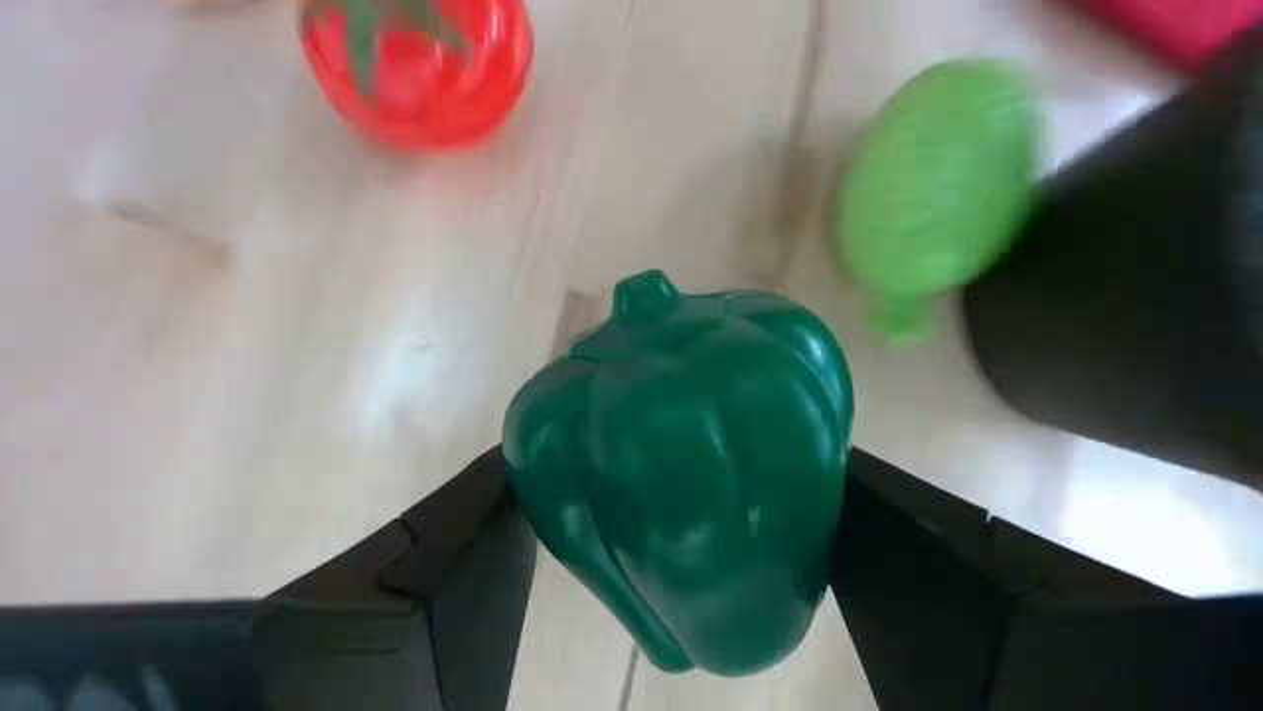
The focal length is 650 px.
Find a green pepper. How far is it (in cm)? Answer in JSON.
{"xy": [677, 431], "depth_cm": 7.7}
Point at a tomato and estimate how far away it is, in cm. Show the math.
Location: (437, 95)
Edge pixels: (314, 75), (525, 75)
Span in pixels = 525 - 314 = 211 px
Actual span ≈ 4.9 cm
Distance from the camera = focal length * actual span / span in pixels = 650 * 4.9 / 211 = 15.1 cm
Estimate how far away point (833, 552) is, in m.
0.094
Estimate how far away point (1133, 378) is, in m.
0.149
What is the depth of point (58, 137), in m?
0.167
